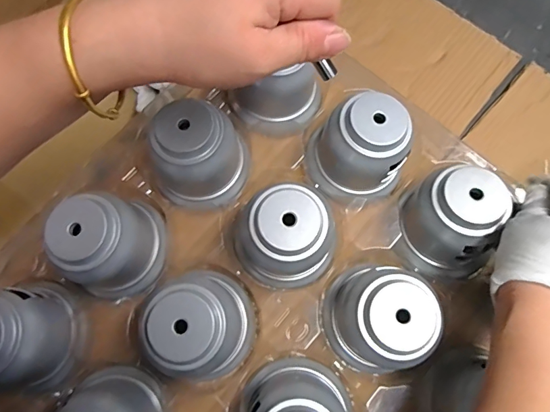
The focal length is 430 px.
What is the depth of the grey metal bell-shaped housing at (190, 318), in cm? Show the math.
Endpoints: (138, 325), (256, 325)
Real size: about 9.2 cm
Apparent size = 256 - 138 = 118 px
Depth = focal length * real size / apparent size = 430 * 9.2 / 118 = 33.5 cm
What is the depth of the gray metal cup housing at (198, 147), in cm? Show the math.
Endpoints: (198, 98), (198, 209)
Real size: about 9.6 cm
Apparent size = 209 - 98 = 111 px
Depth = focal length * real size / apparent size = 430 * 9.6 / 111 = 37.2 cm
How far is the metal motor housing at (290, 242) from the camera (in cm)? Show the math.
Endpoints: (285, 183), (285, 289)
Real size: about 8.6 cm
Apparent size = 289 - 183 = 106 px
Depth = focal length * real size / apparent size = 430 * 8.6 / 106 = 34.9 cm
